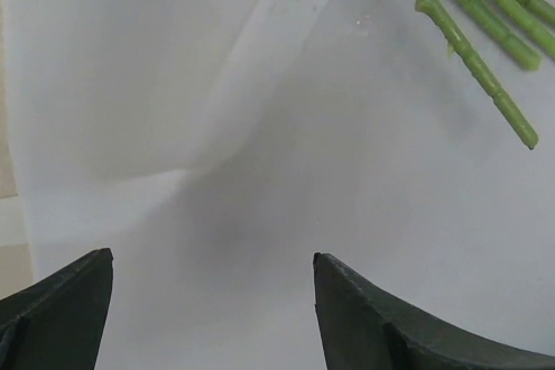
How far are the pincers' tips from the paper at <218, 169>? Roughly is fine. 2 inches
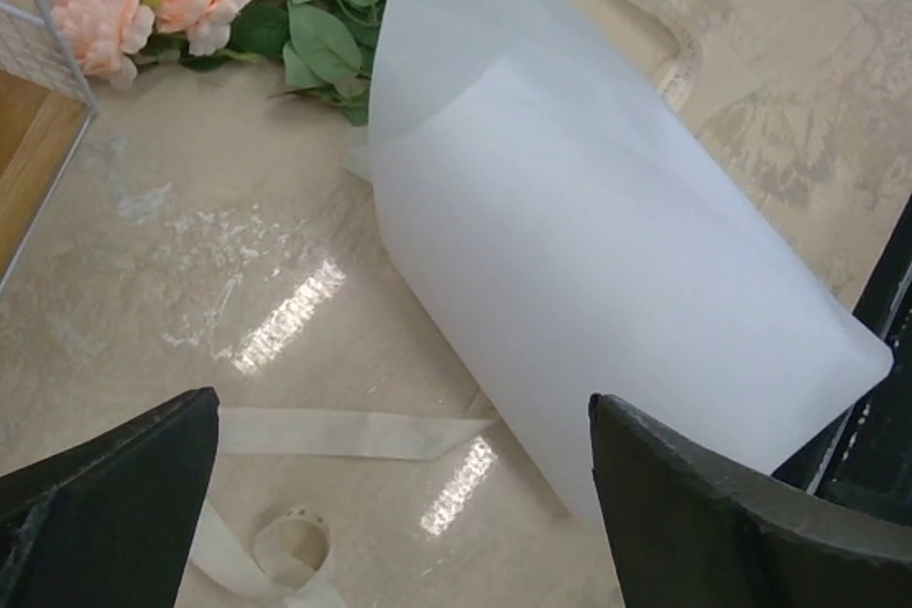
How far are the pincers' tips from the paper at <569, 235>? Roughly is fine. 7 inches
